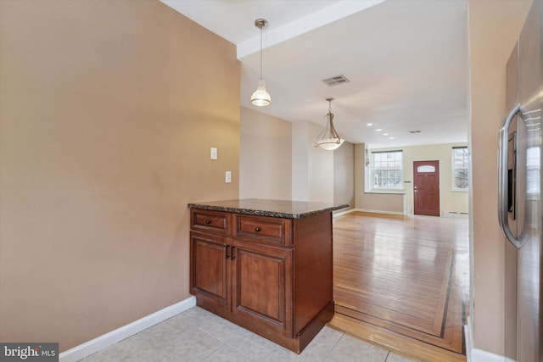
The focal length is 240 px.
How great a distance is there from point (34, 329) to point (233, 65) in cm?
261

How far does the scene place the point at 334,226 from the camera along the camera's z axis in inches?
239

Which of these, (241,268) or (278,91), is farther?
(278,91)

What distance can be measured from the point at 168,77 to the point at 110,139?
71cm

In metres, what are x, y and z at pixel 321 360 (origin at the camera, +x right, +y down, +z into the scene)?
(0.31, 1.11, 1.51)

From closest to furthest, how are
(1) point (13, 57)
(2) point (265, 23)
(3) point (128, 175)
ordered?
(1) point (13, 57) → (3) point (128, 175) → (2) point (265, 23)

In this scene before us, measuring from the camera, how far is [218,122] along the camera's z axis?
2430 millimetres

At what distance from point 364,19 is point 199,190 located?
2.03 metres

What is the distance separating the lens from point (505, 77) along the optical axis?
4.54ft

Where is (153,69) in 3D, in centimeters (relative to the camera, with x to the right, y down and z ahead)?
(-93, -88, 192)

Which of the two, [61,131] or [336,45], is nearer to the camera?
[61,131]

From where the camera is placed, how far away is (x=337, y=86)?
3.48 meters

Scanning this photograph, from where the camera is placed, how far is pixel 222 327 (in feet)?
6.08

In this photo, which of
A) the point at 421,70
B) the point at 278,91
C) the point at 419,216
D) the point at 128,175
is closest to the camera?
the point at 128,175

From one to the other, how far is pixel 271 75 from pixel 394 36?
4.71 ft

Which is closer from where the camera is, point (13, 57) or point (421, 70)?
point (13, 57)

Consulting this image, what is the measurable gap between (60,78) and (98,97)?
0.67 ft

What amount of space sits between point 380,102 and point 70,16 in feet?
13.5

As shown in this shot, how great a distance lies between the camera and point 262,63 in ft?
9.12

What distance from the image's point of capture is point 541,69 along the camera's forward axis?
0.77 meters

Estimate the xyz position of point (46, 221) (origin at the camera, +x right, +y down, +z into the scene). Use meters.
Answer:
(-1.31, 0.24, 1.42)

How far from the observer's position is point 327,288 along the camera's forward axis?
6.29 feet

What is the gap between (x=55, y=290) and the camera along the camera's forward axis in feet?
4.78
